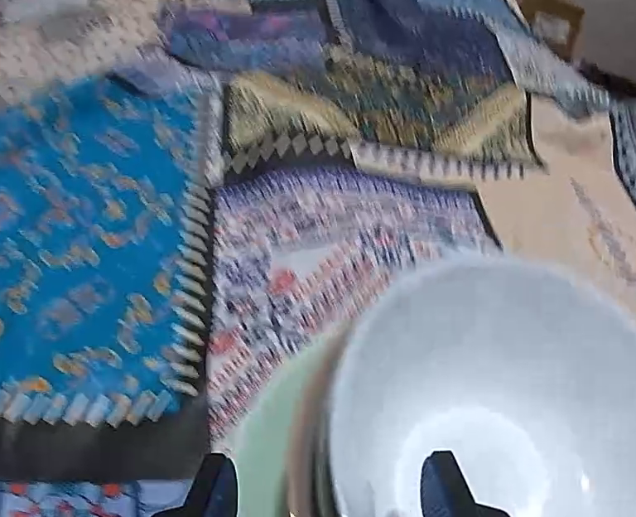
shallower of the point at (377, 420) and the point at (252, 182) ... The point at (377, 420).
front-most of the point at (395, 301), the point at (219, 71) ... The point at (395, 301).
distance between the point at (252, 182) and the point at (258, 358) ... 12.2 cm.
